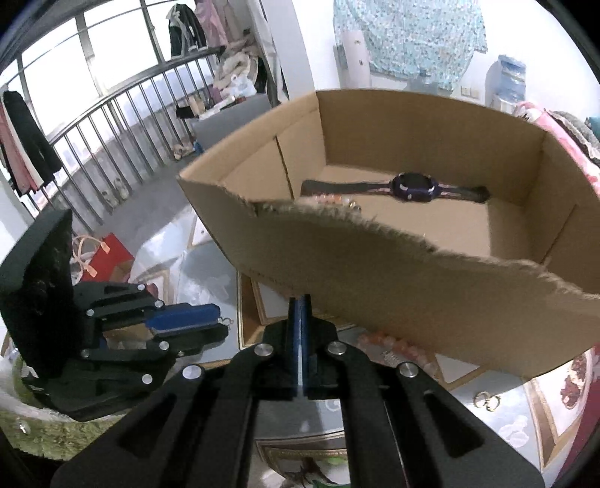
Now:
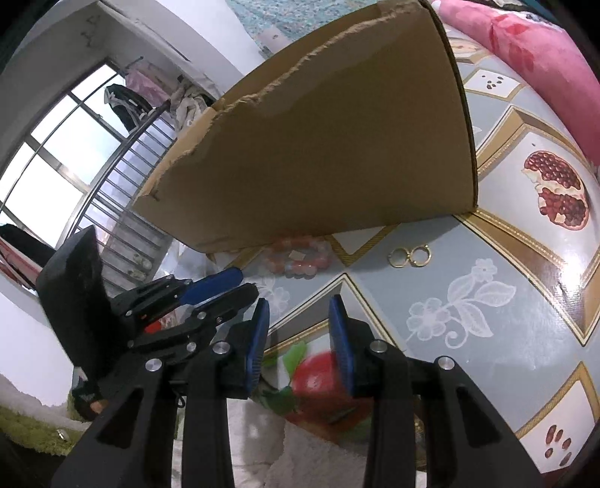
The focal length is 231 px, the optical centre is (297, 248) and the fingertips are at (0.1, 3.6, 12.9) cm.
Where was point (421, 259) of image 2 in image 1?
[493, 405]
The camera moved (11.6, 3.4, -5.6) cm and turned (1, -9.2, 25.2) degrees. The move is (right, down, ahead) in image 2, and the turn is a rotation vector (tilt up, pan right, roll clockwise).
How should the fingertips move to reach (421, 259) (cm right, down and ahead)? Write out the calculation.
Match in image 1: (493, 405)
Lens distortion: too large to triangulate
Estimated depth ≈ 11.5 cm
Right of the camera ≈ 6.9 cm
Down from the camera ≈ 0.6 cm
From the fingertips = (right, down, depth) - fingertips = (6.9, 0.6, 11.5) - (0.1, 3.6, 12.9) = (6.8, -3.0, -1.4) cm
Would the fingertips close on that exact spot? no
